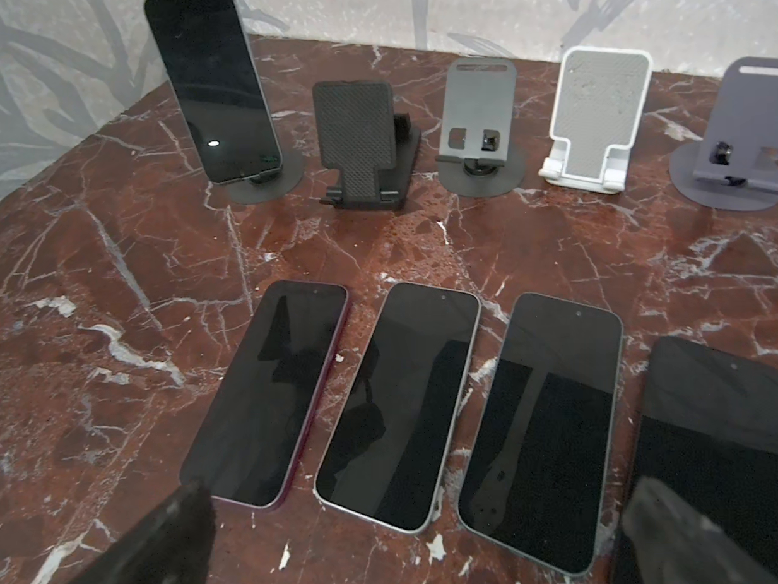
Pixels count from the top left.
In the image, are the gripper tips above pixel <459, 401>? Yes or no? no
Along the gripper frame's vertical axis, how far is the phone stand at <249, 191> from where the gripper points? down by 5.4 cm
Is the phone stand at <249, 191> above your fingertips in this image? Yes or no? yes
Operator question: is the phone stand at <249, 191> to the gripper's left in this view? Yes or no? yes
